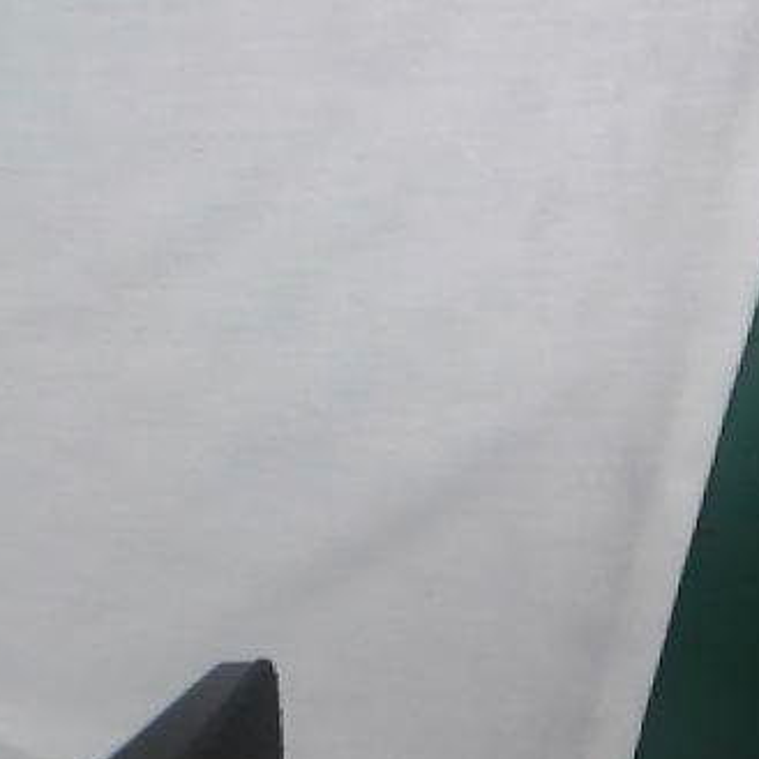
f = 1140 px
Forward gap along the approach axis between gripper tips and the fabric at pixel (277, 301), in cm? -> 10.5 centimeters
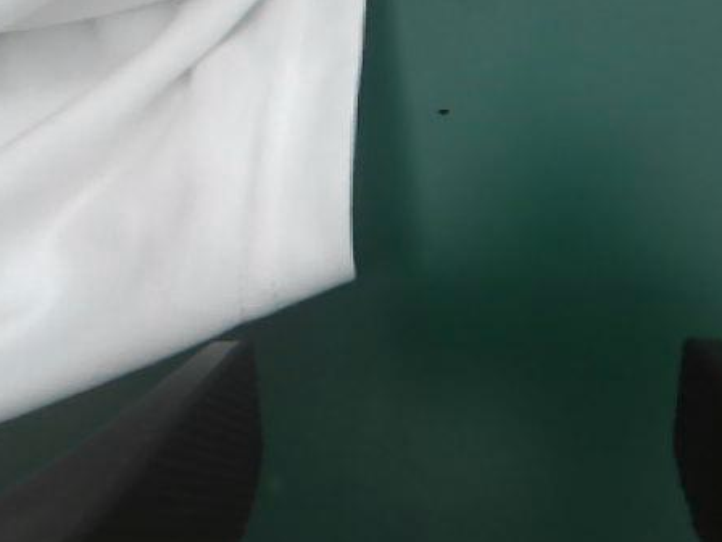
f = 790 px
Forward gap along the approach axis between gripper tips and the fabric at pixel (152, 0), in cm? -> 8.7 centimeters
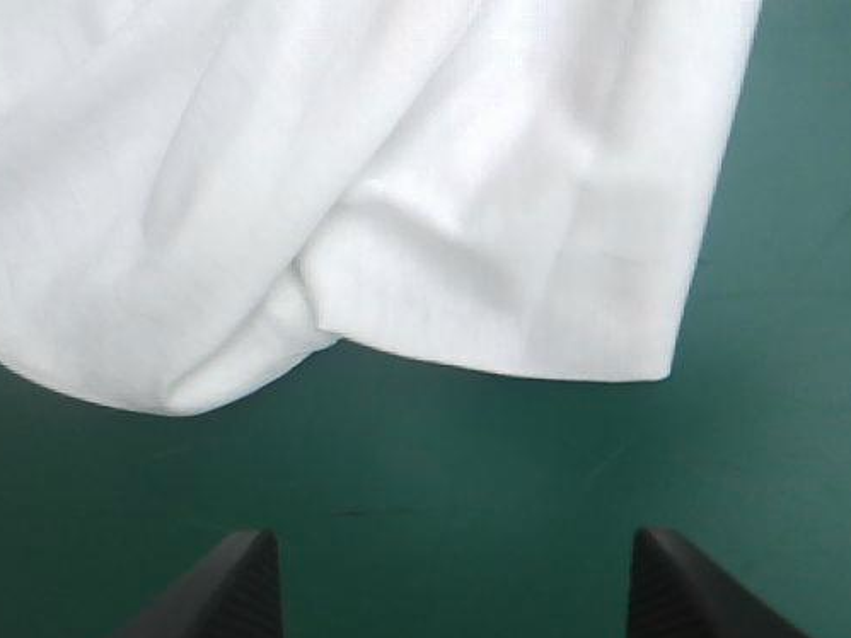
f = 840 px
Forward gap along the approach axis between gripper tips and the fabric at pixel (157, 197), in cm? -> 11.0 centimeters
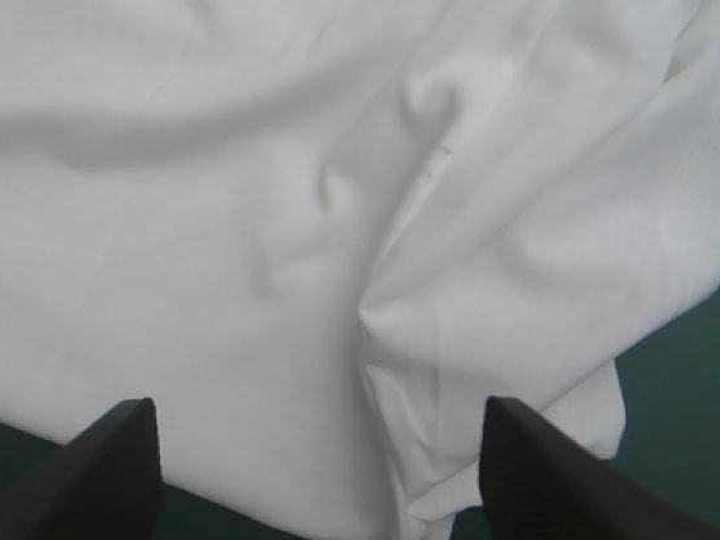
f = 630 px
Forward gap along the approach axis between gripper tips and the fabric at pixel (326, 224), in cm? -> 10.0 centimeters
